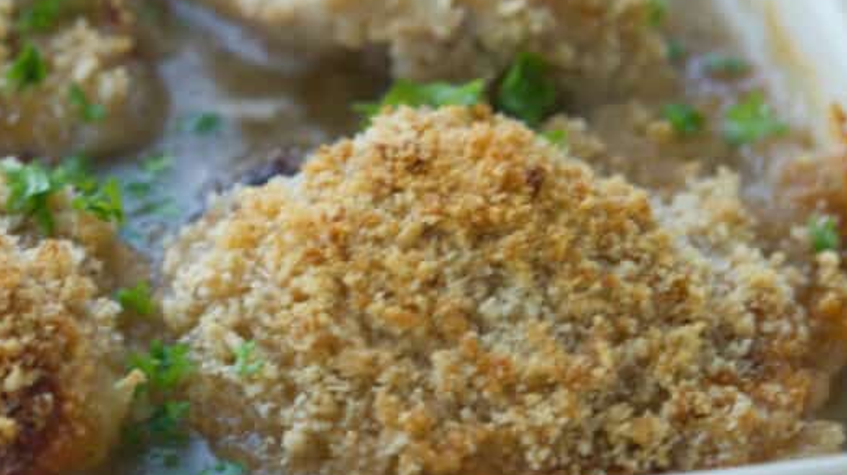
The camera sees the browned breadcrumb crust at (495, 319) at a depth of 0.391 m.
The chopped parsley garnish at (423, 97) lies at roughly 0.436 m from the camera.
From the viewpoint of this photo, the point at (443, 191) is 0.400 m away.
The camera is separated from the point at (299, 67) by 0.461 m.
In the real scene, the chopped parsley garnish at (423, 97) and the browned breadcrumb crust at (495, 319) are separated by 0.057 m, point to point.
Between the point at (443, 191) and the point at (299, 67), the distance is 0.068 m.
